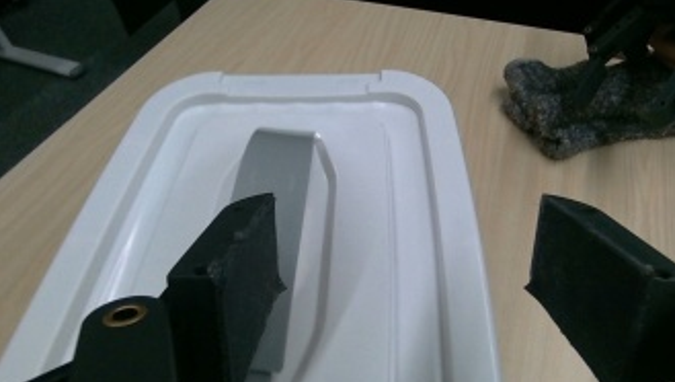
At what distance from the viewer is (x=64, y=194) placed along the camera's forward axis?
1.302 feet

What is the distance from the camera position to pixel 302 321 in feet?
0.53

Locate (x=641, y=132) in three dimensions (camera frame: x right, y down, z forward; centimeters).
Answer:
(27.3, -5.3, 38.0)

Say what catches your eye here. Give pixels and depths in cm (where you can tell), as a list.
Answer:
- handle (282, 204)
- lid (384, 155): 21.7 cm

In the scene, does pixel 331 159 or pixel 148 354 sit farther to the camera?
pixel 331 159

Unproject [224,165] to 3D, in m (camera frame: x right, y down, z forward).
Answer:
(-0.054, -0.012, 0.220)

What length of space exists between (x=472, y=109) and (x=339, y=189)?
0.898ft

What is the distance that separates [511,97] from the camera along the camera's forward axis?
419 millimetres

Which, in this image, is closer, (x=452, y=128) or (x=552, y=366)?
(x=452, y=128)

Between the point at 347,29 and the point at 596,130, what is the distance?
305mm

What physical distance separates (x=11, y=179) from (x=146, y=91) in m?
0.15

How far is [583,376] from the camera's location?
0.26 metres

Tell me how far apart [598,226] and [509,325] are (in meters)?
0.23

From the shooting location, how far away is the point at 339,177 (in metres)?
0.21

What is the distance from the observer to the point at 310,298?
167 mm

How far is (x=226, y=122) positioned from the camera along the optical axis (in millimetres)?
244

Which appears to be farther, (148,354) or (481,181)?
(481,181)

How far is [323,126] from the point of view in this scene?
236 mm
